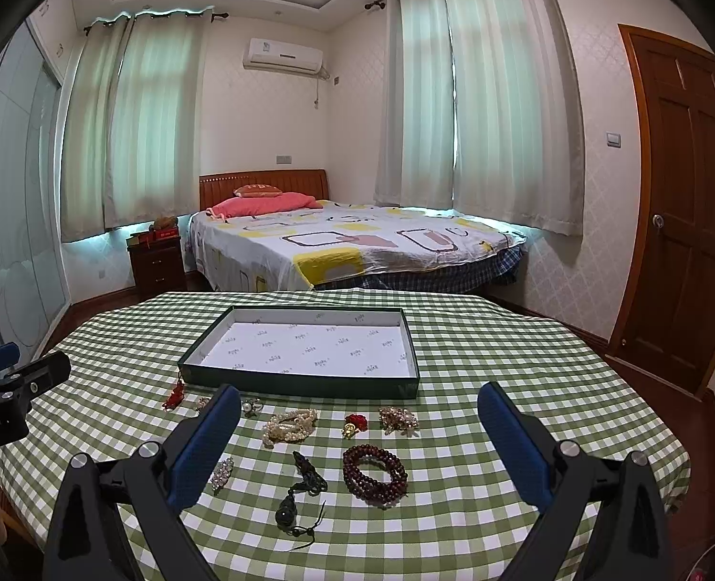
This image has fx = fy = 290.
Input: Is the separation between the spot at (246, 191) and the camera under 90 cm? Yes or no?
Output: no
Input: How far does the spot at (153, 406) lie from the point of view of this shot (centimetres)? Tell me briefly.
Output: The depth of the spot at (153, 406) is 29.9 cm.
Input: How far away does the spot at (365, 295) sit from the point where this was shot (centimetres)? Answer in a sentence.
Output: The distance between the lens and the spot at (365, 295) is 73.2 cm.
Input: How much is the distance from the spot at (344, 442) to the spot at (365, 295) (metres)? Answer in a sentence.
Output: In the real scene, the spot at (344, 442) and the spot at (365, 295) are separated by 0.477 m, point to point.
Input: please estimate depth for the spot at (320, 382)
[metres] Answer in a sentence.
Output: From where the picture was taken, the spot at (320, 382) is about 0.337 m away.
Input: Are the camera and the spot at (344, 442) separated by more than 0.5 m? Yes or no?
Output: no
